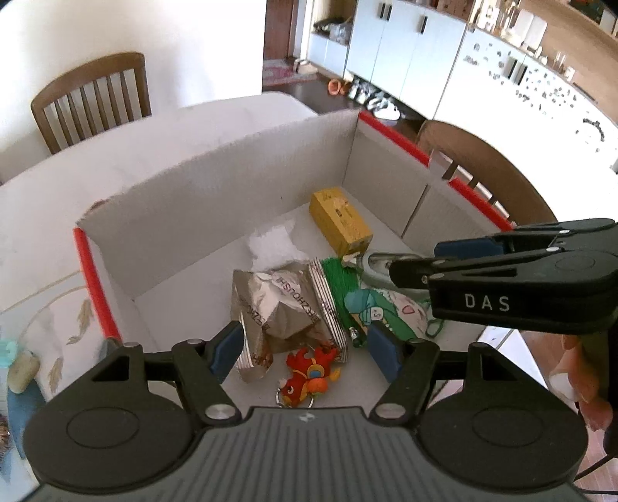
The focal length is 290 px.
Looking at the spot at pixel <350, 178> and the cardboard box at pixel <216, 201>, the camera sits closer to the cardboard box at pixel <216, 201>.
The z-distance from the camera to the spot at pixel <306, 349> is 22.1 cm.
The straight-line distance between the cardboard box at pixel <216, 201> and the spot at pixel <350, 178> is 16.9 cm.
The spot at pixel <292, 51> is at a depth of 250.8 cm.
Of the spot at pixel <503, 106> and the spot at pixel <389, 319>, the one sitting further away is the spot at pixel <503, 106>.
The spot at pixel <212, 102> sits 46.0 cm from the camera.
